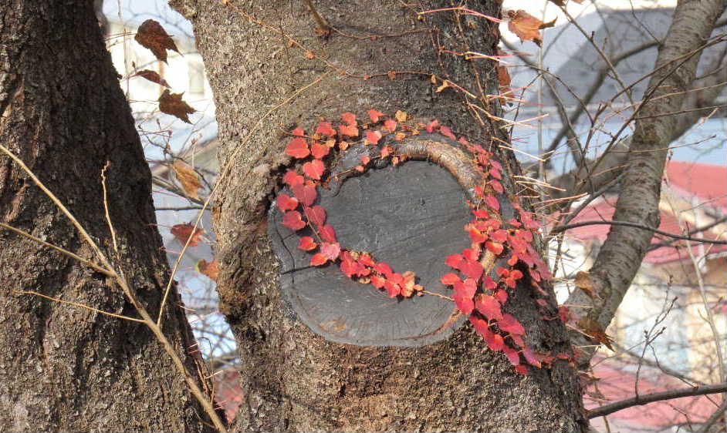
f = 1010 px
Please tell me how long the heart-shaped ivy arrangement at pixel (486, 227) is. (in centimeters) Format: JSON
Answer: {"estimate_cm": 42}
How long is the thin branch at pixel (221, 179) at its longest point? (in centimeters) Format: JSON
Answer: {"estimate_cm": 40}
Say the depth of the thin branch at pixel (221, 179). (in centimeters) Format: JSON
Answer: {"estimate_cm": 130}
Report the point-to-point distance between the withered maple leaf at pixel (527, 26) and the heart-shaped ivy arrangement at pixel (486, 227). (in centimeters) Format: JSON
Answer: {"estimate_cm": 39}
